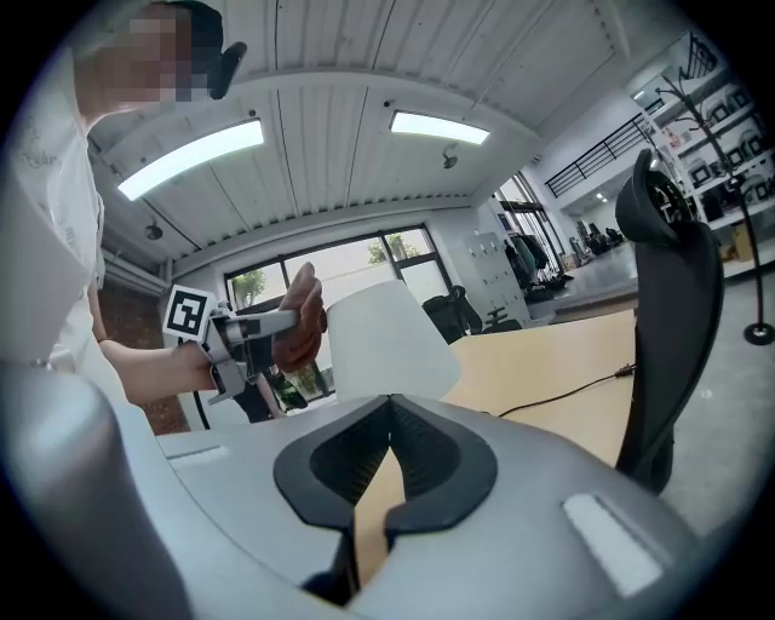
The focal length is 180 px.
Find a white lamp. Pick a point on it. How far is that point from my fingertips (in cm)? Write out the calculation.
Where the fingertips would meet: at (381, 391), depth ≈ 10.7 cm
White lamp: at (389, 348), depth ≈ 22.2 cm
Ahead = object depth − fingertip depth = 22.2 − 10.7 = 11.5 cm
Right of the fingertips ≈ 0.3 cm
Down from the fingertips ≈ 0.0 cm
Distance = √(ahead² + right² + down²) = √(11.5² + 0.3² + 0.0²) = 11.5 cm
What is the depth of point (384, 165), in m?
1.912
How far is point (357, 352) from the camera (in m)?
0.230
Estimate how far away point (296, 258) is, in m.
2.471
